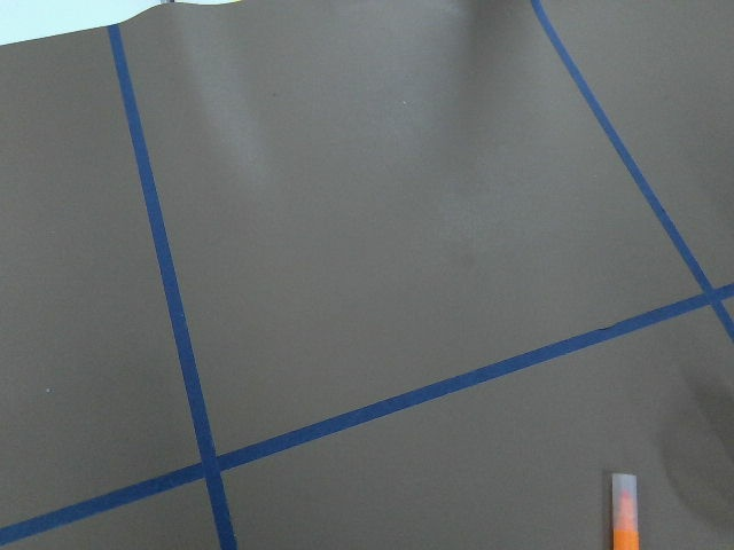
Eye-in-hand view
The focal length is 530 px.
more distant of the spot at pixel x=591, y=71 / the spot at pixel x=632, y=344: the spot at pixel x=591, y=71
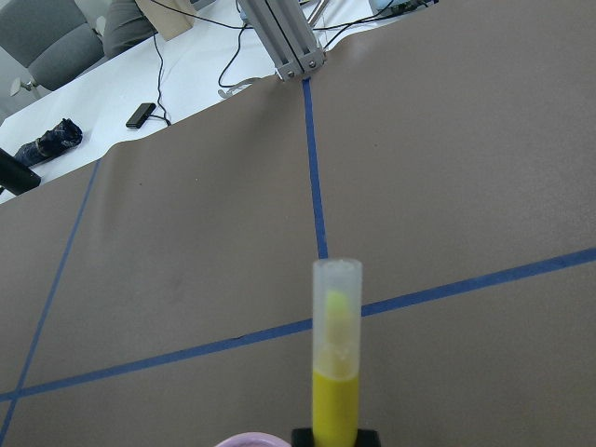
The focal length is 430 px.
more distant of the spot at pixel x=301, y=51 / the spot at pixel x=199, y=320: the spot at pixel x=301, y=51
